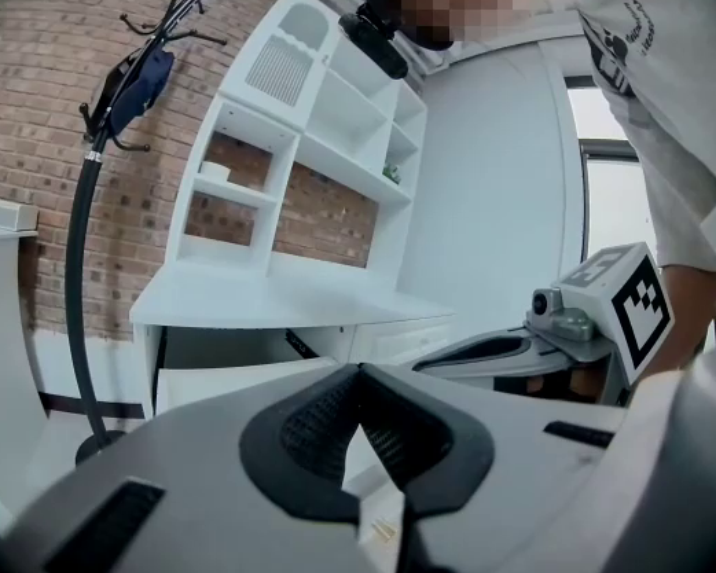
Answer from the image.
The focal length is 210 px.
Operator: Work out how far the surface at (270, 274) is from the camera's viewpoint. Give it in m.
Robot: The depth is 0.75 metres.
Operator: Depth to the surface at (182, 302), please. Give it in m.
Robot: Close to 0.28 metres.
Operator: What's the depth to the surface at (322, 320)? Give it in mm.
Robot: 393 millimetres, roughly.
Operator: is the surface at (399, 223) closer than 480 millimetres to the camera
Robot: No
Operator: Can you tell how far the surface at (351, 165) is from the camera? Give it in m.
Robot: The camera is 0.80 metres from the surface at (351, 165).
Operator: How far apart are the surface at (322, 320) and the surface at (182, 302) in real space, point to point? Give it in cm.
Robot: I get 24 centimetres.
